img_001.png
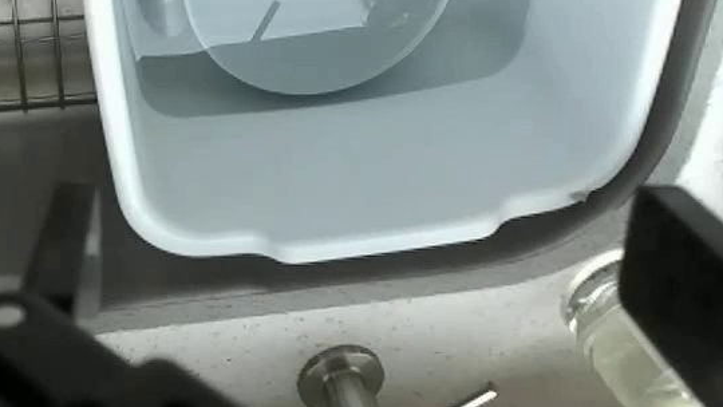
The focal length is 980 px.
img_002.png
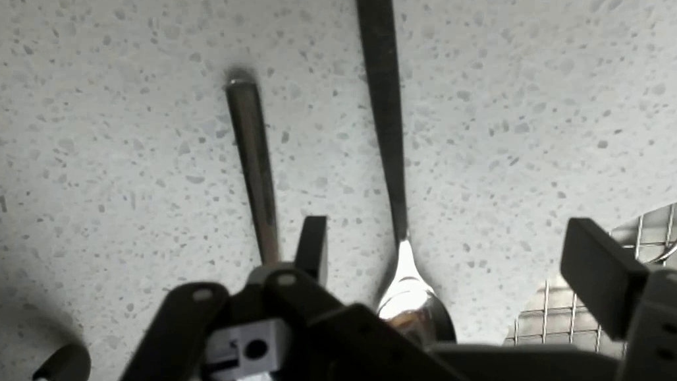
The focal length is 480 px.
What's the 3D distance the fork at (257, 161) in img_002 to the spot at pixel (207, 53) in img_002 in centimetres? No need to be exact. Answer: 4 centimetres.
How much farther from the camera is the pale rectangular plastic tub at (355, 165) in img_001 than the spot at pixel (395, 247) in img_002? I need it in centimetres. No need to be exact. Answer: 38 centimetres.
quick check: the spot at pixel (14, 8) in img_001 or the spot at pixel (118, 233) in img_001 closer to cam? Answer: The spot at pixel (118, 233) in img_001.
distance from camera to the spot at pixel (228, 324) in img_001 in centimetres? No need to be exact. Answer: 61 centimetres.
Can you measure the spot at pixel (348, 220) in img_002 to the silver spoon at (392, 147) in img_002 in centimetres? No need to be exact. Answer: 3 centimetres.
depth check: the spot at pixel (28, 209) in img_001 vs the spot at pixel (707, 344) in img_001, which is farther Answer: The spot at pixel (28, 209) in img_001.
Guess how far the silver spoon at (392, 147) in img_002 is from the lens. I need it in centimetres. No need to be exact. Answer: 17 centimetres.
